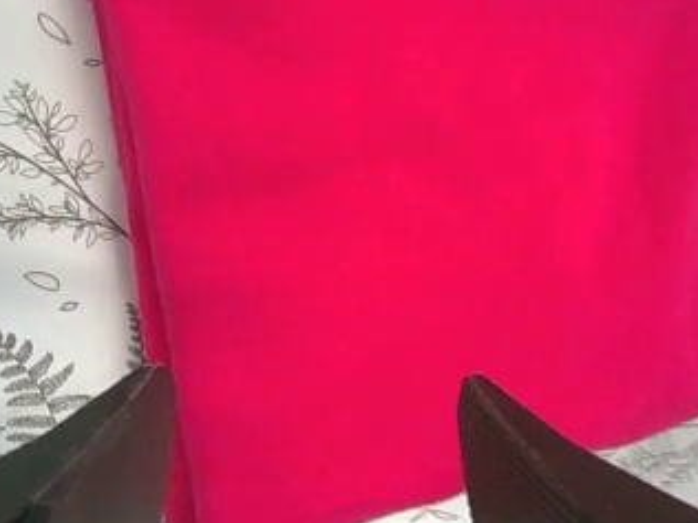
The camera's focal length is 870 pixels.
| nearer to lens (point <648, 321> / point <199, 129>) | Point <199, 129>. |
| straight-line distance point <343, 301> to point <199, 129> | 2 in. |
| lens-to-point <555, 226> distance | 9 in. |
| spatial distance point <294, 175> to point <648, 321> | 4 in. |
